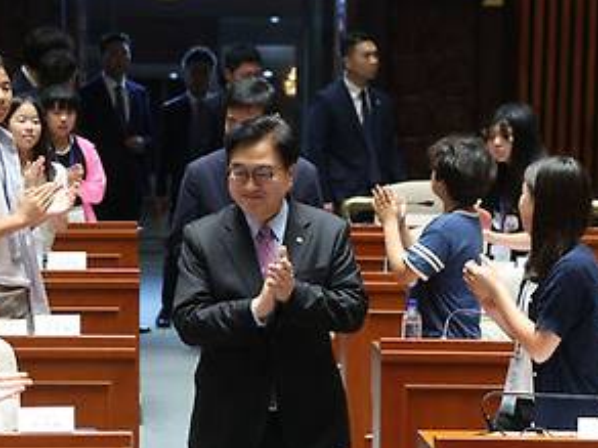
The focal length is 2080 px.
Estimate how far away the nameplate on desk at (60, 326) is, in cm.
683.2
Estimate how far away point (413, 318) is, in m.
6.770
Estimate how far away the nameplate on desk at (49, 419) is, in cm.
551.2
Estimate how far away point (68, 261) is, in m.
8.539
